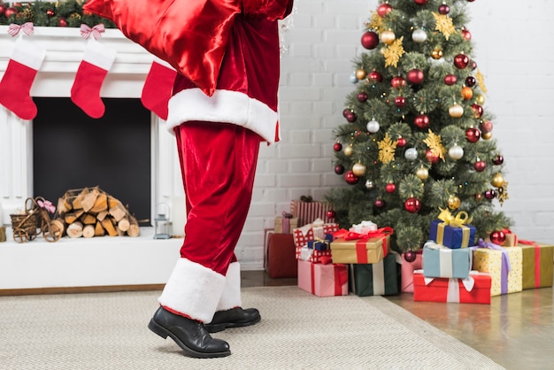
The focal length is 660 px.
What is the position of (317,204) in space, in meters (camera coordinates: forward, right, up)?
(3.69, 0.23, -0.11)

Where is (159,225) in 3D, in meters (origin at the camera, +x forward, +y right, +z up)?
(3.25, -0.58, -0.20)

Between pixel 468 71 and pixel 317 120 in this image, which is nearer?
pixel 468 71

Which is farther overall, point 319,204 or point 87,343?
point 319,204

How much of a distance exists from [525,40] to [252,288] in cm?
240

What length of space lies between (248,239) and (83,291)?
3.55 ft

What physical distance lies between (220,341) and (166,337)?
199 mm

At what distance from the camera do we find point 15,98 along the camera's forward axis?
3.22 meters

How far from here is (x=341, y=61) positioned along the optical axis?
3.96m

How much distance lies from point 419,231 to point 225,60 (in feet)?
4.64

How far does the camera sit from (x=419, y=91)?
10.5ft

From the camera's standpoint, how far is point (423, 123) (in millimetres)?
3180

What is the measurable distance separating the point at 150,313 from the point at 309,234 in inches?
37.3

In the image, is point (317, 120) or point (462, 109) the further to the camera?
point (317, 120)

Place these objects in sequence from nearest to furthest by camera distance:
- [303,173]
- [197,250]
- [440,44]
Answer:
[197,250] < [440,44] < [303,173]

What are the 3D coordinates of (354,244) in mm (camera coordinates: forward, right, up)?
(2924, 345, -266)

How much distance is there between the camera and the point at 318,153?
3.96 m

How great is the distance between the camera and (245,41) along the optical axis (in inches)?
86.0

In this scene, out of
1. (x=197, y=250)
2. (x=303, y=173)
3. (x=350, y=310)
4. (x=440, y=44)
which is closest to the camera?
(x=197, y=250)

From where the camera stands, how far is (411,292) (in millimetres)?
3172

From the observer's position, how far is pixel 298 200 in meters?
3.90

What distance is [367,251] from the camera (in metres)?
2.92

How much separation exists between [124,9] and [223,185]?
656mm
